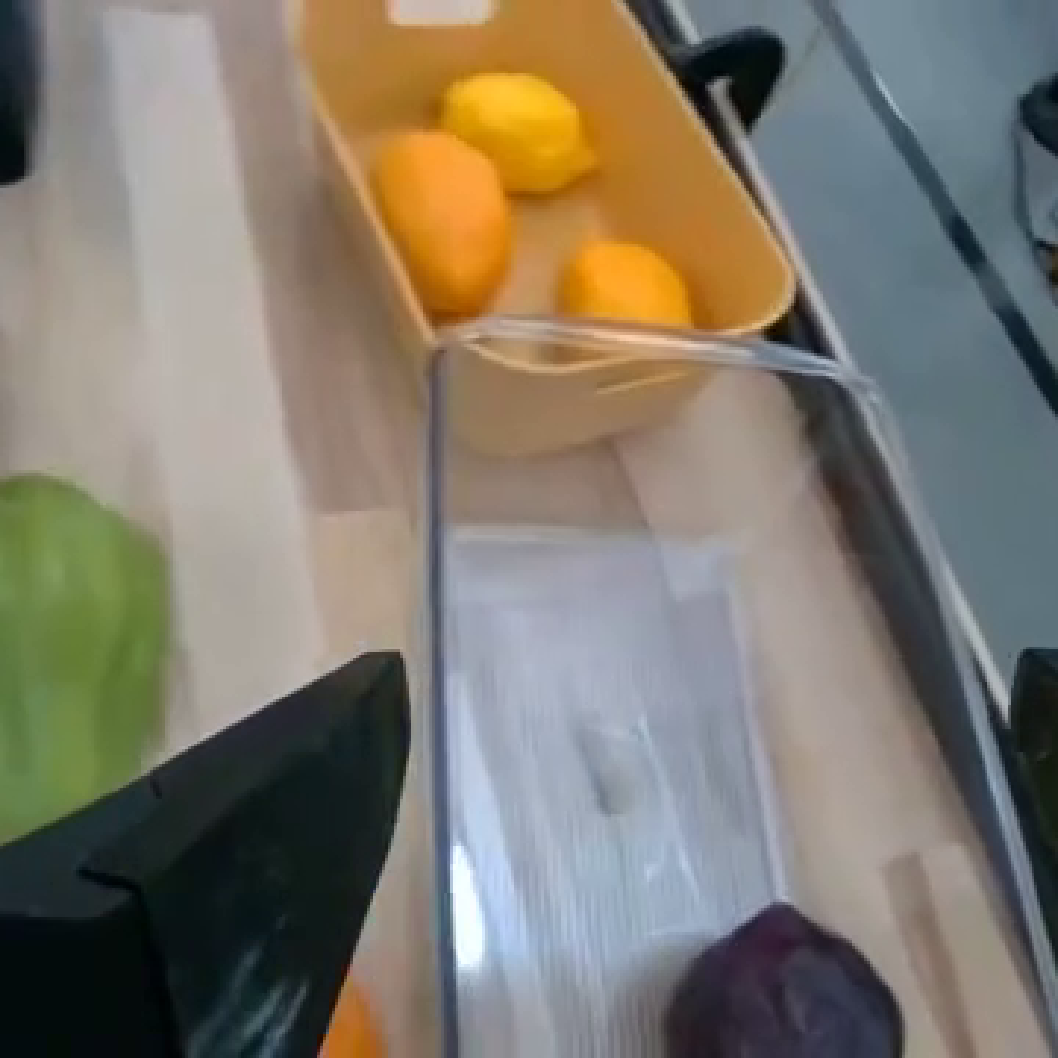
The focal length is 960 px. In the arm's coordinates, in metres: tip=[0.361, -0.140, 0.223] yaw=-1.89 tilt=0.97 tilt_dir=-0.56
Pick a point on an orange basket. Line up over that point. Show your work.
Orange basket: at (542, 401)
Spot straight below the gripper: (417, 984)
Gap right in the image ≈ 0.013 m
Gap up in the image ≈ 0.180 m
Image right, in the arm's axes = (cos(yaw), sin(yaw)) = (cos(-1.89), sin(-1.89)) = (-0.314, -0.949)
Image up, in the arm's axes = (-sin(yaw), cos(yaw)) = (0.949, -0.314)
Move = gap right × image right + gap up × image up = 0.013 × (-0.314, -0.949) + 0.180 × (0.949, -0.314) = (0.167, -0.069) m
New position = tip + move = (0.361, -0.140) + (0.167, -0.069) = (0.528, -0.209) m
Distance to move = √(0.167² + (-0.069)²) = 0.181 m
Lined up before moving (within 0.02 m)? 0.181 ≥ 0.02, so no
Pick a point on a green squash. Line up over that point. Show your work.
Green squash: at (27, 574)
Spot straight below the gripper: (417, 984)
Gap right in the image ≈ -0.123 m
Gap up in the image ≈ 0.087 m
Image right, in the arm's axes = (cos(yaw), sin(yaw)) = (cos(-1.89), sin(-1.89)) = (-0.314, -0.949)
Image up, in the arm's axes = (-sin(yaw), cos(yaw)) = (0.949, -0.314)
Move = gap right × image right + gap up × image up = -0.123 × (-0.314, -0.949) + 0.087 × (0.949, -0.314) = (0.121, 0.089) m
New position = tip + move = (0.361, -0.140) + (0.121, 0.089) = (0.482, -0.051) m
Distance to move = √(0.121² + 0.089²) = 0.150 m
Lined up before moving (within 0.02 m)? 0.150 ≥ 0.02, so no
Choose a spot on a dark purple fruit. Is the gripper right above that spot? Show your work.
Dark purple fruit: at (783, 997)
Spot straight below the gripper: (417, 984)
Gap right in the image ≈ 0.092 m
Gap up in the image ≈ -0.007 m
Image right, in the arm's axes = (cos(yaw), sin(yaw)) = (cos(-1.89), sin(-1.89)) = (-0.314, -0.949)
Image up, in the arm's axes = (-sin(yaw), cos(yaw)) = (0.949, -0.314)
Move = gap right × image right + gap up × image up = 0.092 × (-0.314, -0.949) + (-0.007) × (0.949, -0.314) = (-0.036, -0.085) m
New position = tip + move = (0.361, -0.140) + (-0.036, -0.085) = (0.325, -0.225) m
Distance to move = √((-0.036)² + (-0.085)²) = 0.092 m
Lined up (within 0.02 m)? 0.092 ≥ 0.02, so no
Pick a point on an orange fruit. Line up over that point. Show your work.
Orange fruit: at (439, 189)
Spot straight below the gripper: (417, 984)
Gap right in the image ≈ -0.034 m (measured in the arm's xy plane; from this camera angle, the point appears right of the landing spot)
Gap up in the image ≈ 0.271 m
Image right, in the arm's axes = (cos(yaw), sin(yaw)) = (cos(-1.89), sin(-1.89)) = (-0.314, -0.949)
Image up, in the arm's axes = (-sin(yaw), cos(yaw)) = (0.949, -0.314)
Move = gap right × image right + gap up × image up = -0.034 × (-0.314, -0.949) + 0.271 × (0.949, -0.314) = (0.268, -0.053) m
New position = tip + move = (0.361, -0.140) + (0.268, -0.053) = (0.629, -0.193) m
Distance to move = √(0.268² + (-0.053)²) = 0.273 m
Lined up before moving (within 0.02 m)? 0.273 ≥ 0.02, so no
